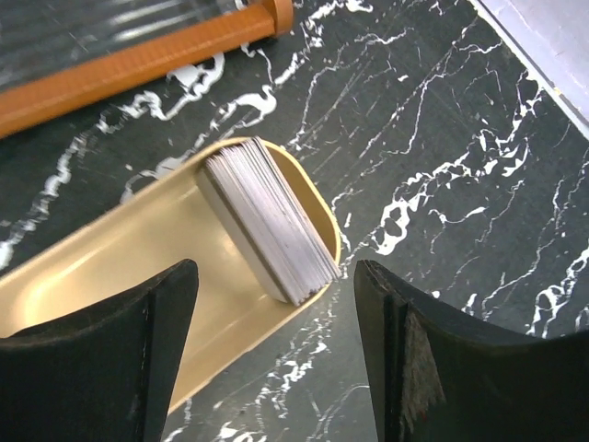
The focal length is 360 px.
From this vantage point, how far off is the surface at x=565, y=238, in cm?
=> From the lens, the surface at x=565, y=238 is about 30.6 centimeters away.
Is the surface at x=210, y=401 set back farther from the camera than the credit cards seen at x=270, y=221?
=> Yes
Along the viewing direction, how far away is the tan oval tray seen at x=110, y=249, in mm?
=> The distance between the lens and the tan oval tray seen at x=110, y=249 is 214 millimeters.
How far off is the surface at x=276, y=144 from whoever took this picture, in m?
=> The surface at x=276, y=144 sits 0.243 meters from the camera.
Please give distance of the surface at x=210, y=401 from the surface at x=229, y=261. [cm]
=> Measured point to point, the surface at x=210, y=401 and the surface at x=229, y=261 are 9.1 centimeters apart.
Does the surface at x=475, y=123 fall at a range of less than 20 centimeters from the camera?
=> No
